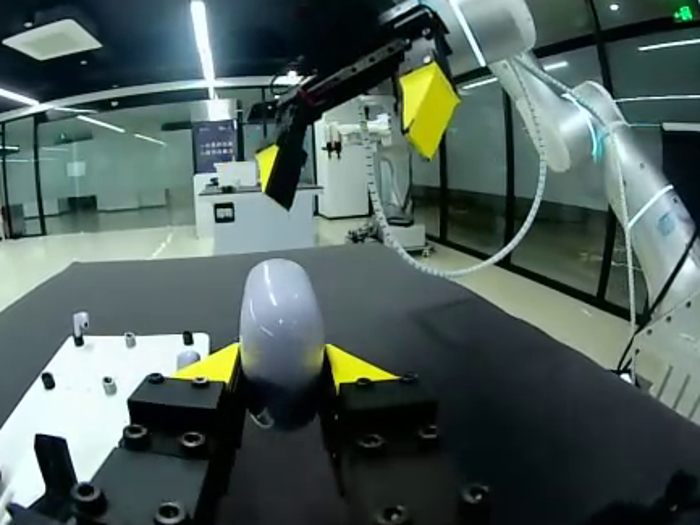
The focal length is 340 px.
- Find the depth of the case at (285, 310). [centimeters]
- around 10.7 centimeters
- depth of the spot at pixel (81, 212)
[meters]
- around 3.924 meters
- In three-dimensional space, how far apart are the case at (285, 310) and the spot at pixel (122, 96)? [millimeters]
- around 5530 millimeters
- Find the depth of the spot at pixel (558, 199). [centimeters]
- around 218.2 centimeters
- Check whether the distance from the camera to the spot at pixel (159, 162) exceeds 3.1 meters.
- yes
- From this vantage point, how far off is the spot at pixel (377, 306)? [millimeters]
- around 420 millimeters
